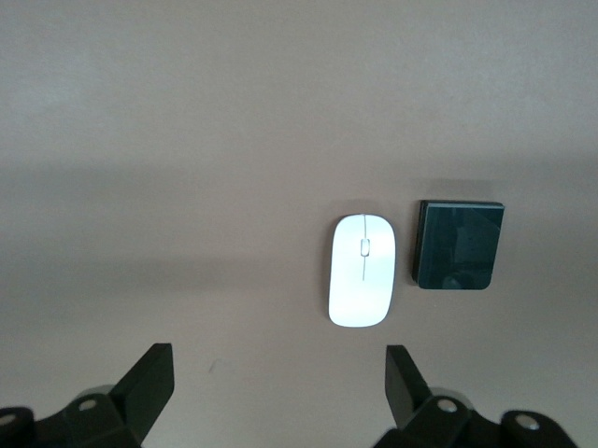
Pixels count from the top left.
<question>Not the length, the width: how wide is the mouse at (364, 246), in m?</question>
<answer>0.057 m, roughly.</answer>
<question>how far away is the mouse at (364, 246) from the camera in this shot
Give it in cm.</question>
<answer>About 31.7 cm from the camera.</answer>
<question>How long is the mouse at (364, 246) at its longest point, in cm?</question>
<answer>I'd put the mouse at (364, 246) at 10.8 cm.</answer>
